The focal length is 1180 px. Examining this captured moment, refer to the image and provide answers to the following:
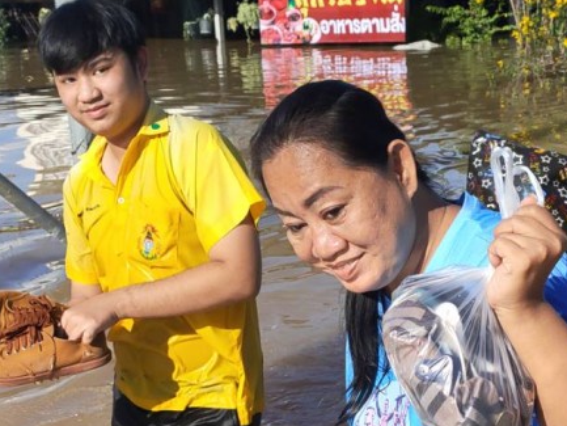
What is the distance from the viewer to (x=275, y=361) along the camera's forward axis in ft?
19.1

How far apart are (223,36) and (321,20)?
3.49m

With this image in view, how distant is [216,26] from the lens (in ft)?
91.8

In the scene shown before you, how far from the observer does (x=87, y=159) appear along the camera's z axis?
352 cm

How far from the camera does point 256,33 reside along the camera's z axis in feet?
95.3

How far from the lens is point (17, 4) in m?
33.3

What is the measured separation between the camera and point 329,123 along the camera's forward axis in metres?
1.80

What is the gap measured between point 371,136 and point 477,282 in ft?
1.09

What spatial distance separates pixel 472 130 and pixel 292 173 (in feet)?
36.3

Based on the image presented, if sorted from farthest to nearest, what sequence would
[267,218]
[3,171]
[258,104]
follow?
[258,104]
[3,171]
[267,218]

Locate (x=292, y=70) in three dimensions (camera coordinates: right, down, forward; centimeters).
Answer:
(18, -255, 2137)

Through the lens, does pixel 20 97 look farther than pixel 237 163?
Yes

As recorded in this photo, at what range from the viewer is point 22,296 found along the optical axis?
3.62 meters

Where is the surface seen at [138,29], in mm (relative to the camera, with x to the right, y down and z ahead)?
(-399, -504, 3318)

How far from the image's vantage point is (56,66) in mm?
3275

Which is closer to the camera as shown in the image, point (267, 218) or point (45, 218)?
point (45, 218)

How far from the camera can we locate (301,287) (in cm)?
694

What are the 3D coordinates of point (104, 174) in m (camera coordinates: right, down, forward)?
(-0.52, -0.11, 3.48)

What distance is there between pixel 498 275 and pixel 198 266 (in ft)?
5.84

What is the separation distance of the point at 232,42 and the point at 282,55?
170 inches

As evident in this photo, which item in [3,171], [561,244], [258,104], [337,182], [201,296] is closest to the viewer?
[561,244]

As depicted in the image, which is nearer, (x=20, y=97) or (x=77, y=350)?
(x=77, y=350)

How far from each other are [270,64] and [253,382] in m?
19.4
